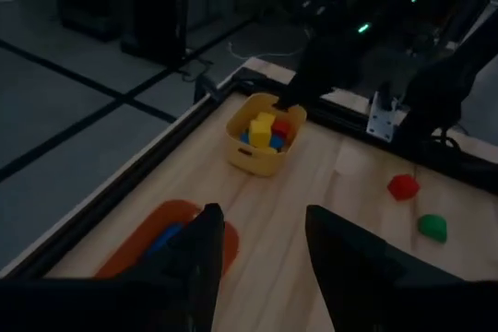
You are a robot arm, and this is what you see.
How far is the yellow cube at (259, 132) in front of your fingers, counting only the gripper's forward direction? 0.351m
How far is the green block at (431, 221) in front of your fingers, counting only the gripper's forward direction? 0.296m
Horizontal alignment with the green block at (431, 221) requires moving which way, left or right? Right
Tell me if the tool tip is pointed at the yellow cube at (259, 132) with no more than 0.03m of miss. Reply YES or NO. NO
Before grasping, in my camera's picture, do I need to go up or down to point straight at the green block at (431, 221)? Down
